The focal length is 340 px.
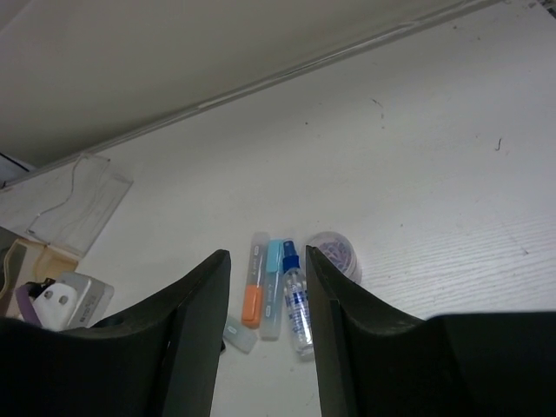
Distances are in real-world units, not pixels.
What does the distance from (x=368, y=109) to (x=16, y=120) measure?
68.9 centimetres

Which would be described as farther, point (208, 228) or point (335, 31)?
point (335, 31)

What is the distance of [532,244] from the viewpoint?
1.123ft

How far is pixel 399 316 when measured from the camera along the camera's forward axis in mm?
75

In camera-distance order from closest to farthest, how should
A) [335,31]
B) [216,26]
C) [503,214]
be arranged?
[503,214] → [216,26] → [335,31]

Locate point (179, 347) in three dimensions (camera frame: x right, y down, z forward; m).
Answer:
(-0.022, 0.030, 0.074)

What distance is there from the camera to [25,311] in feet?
0.78

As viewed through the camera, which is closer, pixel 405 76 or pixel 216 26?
pixel 405 76

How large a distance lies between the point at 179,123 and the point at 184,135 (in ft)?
0.12

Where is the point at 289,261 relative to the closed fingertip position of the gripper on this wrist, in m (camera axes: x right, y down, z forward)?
(0.017, 0.039, 0.253)

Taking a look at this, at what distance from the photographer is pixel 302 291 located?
14.79 inches

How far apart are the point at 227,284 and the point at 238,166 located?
1.364 ft

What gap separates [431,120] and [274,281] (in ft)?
0.97

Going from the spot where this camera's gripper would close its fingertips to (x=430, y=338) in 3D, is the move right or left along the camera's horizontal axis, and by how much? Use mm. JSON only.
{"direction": "right", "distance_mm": 20}

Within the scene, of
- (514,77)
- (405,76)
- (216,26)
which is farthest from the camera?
(216,26)

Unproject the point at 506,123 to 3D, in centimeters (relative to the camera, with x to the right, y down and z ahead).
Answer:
(27.7, -10.7, 41.5)

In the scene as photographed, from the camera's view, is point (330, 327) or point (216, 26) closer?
point (330, 327)

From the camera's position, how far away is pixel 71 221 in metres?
0.56

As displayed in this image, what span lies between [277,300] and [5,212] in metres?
0.65

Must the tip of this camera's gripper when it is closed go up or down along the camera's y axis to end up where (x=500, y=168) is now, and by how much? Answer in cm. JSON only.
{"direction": "up", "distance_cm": 6.8}

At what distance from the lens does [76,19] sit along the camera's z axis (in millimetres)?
513

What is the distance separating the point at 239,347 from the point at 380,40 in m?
0.52

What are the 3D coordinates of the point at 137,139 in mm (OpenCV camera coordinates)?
(-276, -139, 665)

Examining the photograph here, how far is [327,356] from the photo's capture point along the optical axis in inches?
3.19

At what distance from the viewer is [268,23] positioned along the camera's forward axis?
0.56 m

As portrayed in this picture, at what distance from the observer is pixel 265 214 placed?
473 mm

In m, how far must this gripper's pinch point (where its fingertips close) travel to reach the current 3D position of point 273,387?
0.27
